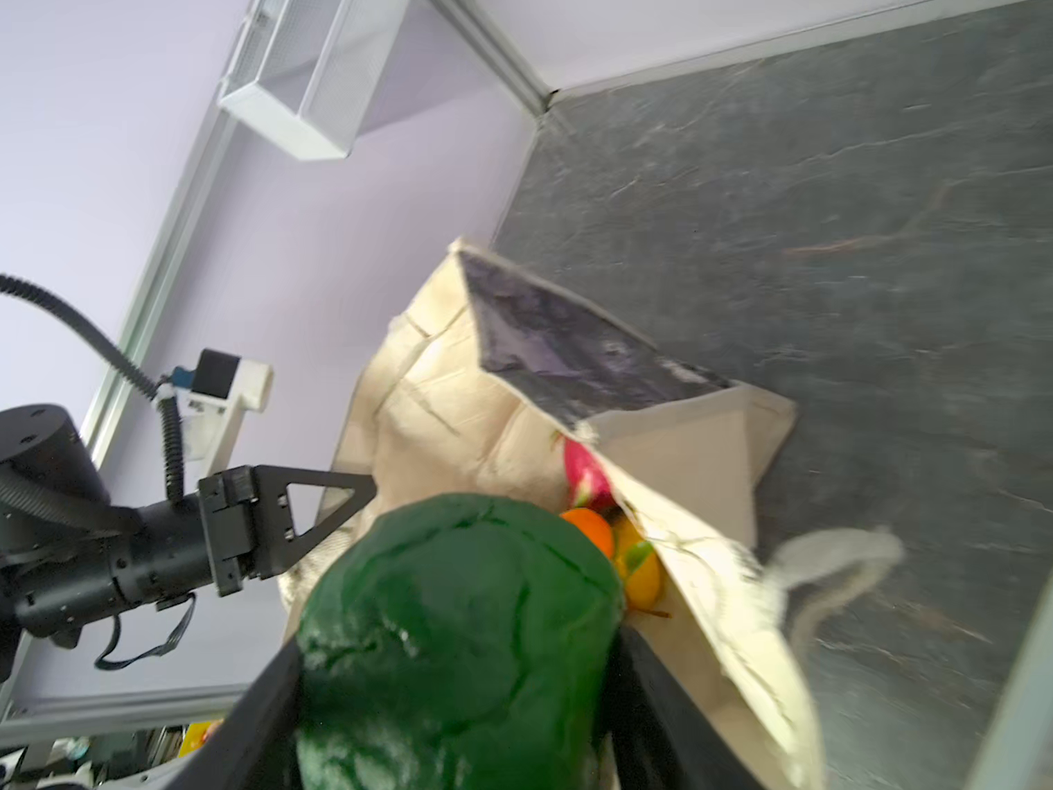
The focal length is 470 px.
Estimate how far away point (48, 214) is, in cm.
48.1
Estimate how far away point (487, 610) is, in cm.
8.2
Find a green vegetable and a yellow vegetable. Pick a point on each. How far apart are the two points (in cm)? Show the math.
Green vegetable: pixel (461, 621), depth ≈ 8.1 cm
Yellow vegetable: pixel (636, 563), depth ≈ 37.3 cm
Difference across the image ≈ 16.9 cm
Depth difference = 37.3 - 8.1 = 29.2 cm
Total distance = √(difference across the image² + depth difference²) = √(16.9² + 29.2²) = 33.7 cm
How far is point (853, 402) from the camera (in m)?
0.35
